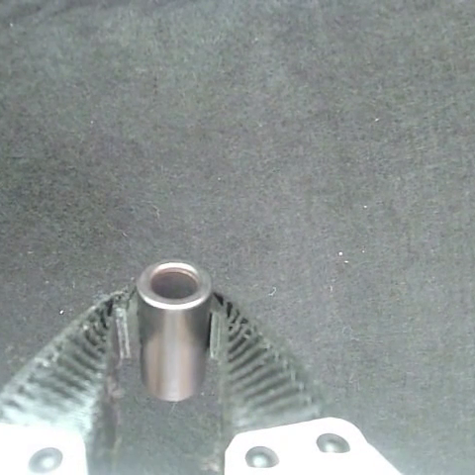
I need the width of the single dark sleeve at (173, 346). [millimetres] 19mm
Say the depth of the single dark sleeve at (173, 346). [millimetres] 118mm
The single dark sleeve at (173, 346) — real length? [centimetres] 4.1cm
